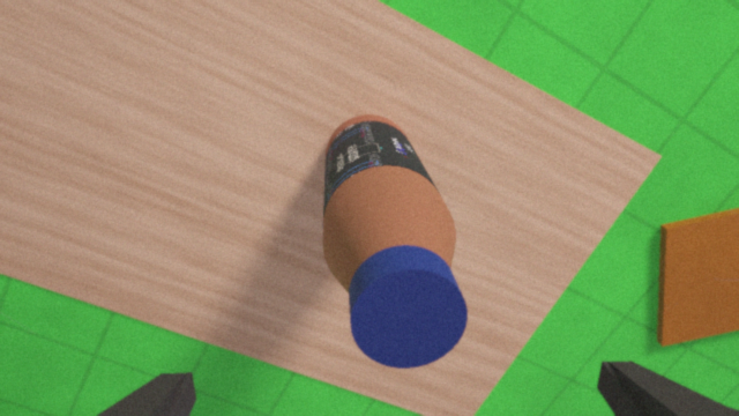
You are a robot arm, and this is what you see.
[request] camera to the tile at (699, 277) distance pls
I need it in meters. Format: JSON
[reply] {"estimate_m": 0.296}
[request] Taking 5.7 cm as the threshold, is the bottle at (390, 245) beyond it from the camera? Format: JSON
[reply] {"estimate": true}
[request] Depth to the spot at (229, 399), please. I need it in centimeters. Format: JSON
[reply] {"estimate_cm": 31.3}
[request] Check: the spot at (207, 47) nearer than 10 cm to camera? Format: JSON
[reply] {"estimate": false}
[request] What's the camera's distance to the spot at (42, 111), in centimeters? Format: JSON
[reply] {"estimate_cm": 23.6}
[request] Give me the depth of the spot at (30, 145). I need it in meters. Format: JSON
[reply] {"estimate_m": 0.242}
